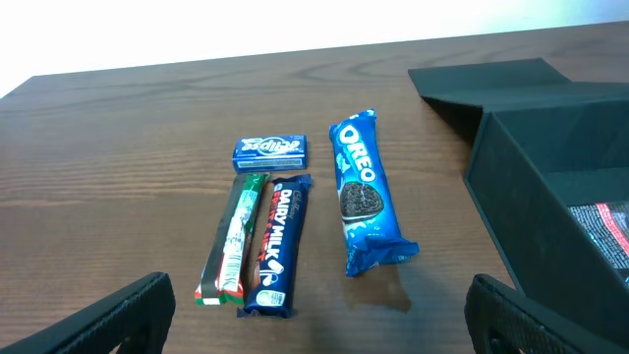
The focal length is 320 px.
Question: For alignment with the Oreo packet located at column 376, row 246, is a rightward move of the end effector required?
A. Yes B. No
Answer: A.

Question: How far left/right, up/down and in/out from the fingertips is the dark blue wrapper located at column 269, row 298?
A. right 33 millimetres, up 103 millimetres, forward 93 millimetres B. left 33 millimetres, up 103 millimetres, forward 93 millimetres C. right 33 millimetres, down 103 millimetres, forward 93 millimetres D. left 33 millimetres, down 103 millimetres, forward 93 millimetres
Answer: D.

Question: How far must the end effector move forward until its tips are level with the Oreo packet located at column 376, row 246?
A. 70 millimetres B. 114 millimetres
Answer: B.

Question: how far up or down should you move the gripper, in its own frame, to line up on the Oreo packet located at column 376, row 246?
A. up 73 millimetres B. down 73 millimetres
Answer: B.

